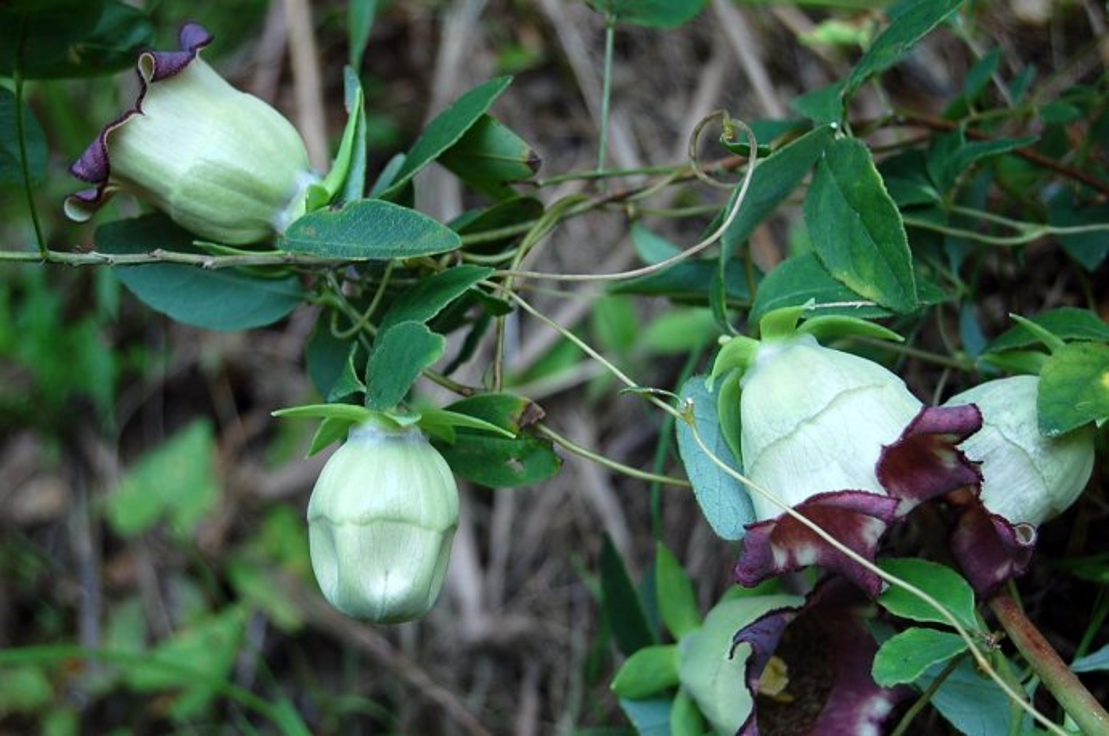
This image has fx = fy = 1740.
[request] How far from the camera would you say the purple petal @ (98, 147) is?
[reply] about 10.1 in
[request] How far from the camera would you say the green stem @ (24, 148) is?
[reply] about 10.7 in
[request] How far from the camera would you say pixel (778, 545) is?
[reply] about 9.4 in
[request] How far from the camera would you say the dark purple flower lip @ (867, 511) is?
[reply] about 9.2 in
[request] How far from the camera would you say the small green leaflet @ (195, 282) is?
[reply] about 11.4 in
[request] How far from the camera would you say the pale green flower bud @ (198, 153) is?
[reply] about 10.2 in
